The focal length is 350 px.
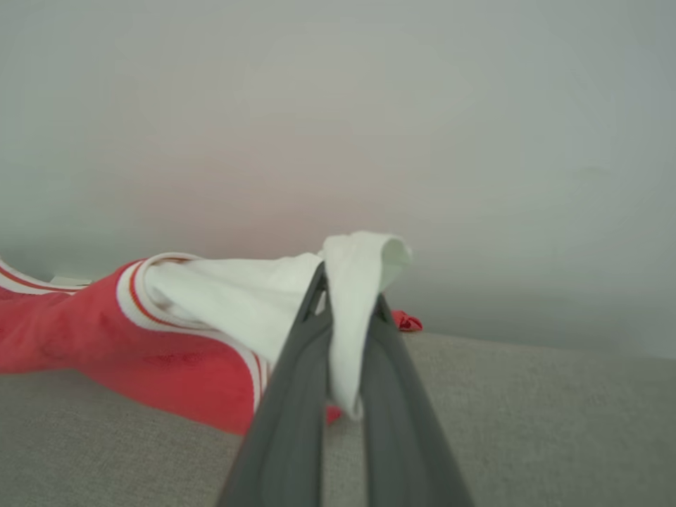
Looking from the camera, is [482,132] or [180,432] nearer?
[180,432]

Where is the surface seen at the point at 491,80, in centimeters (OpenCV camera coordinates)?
(12.3, -14.0, 27.3)

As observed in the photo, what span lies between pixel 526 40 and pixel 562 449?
11.25 inches

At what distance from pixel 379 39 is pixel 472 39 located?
0.070 m

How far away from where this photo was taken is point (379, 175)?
0.349m

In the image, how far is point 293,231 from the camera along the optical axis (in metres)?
0.417

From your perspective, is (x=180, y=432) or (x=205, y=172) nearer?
(x=180, y=432)

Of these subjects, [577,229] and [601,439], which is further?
[577,229]

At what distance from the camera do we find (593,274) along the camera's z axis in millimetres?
403

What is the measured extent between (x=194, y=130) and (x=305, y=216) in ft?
0.474

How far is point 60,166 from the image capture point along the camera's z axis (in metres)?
0.395

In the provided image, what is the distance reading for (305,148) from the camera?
1.107ft

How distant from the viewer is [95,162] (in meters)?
0.383

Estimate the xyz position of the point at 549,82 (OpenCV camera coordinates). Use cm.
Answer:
(16.9, -13.7, 26.7)

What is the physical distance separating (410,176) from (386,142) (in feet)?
0.144

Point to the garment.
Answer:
(65, 330)

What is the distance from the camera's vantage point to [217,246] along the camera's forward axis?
0.454m

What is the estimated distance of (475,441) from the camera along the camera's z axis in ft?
0.707
